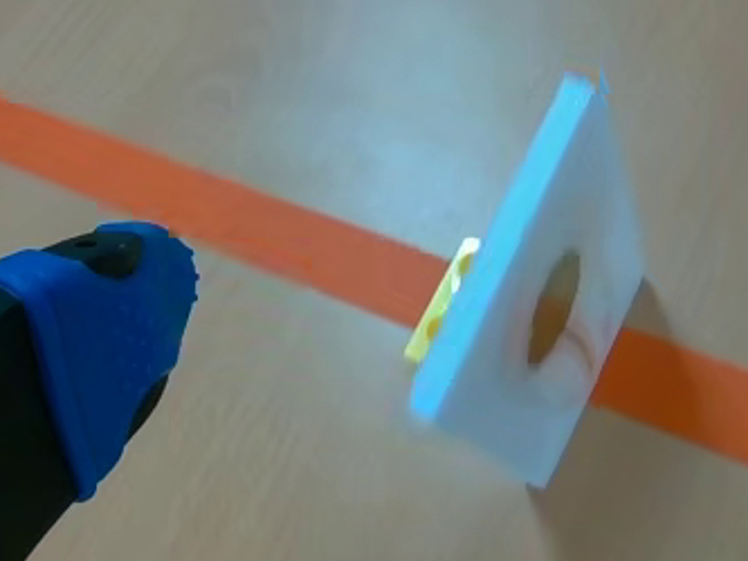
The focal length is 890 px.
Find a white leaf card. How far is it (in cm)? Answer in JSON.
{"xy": [535, 292], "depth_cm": 13.7}
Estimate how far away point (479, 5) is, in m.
0.244
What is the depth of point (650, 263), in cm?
20.5
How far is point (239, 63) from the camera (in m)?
0.255
